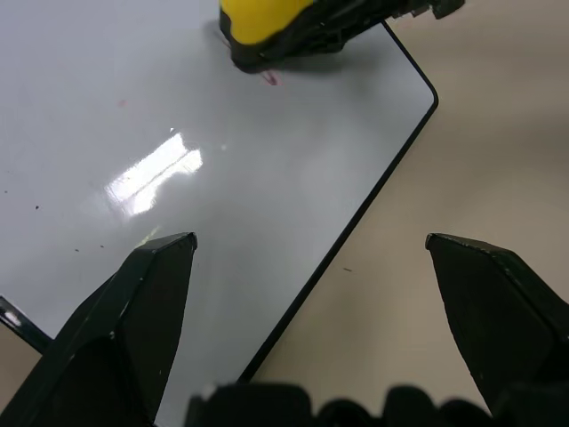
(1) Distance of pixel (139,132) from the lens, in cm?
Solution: Around 13.9 centimetres.
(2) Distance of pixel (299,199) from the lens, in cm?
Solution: Around 17.0 centimetres.
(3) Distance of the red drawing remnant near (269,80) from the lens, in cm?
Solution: Around 17.9 centimetres.
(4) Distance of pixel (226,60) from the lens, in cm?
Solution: Around 17.0 centimetres.
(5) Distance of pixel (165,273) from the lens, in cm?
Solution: Around 7.7 centimetres.
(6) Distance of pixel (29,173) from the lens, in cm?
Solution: Around 11.6 centimetres.
